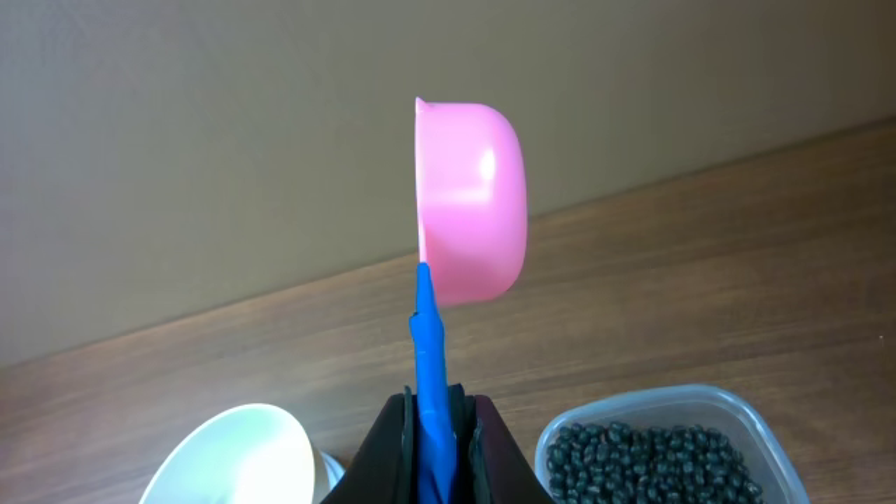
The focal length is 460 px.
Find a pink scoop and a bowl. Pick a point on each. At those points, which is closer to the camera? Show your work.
Pink scoop: pixel (471, 175), depth ≈ 12.7 cm
Bowl: pixel (686, 405), depth ≈ 33.7 cm
Compare the depths: 12.7 < 33.7
Answer: pink scoop
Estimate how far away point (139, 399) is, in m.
0.607
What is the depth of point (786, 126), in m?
0.533
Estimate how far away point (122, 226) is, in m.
0.569
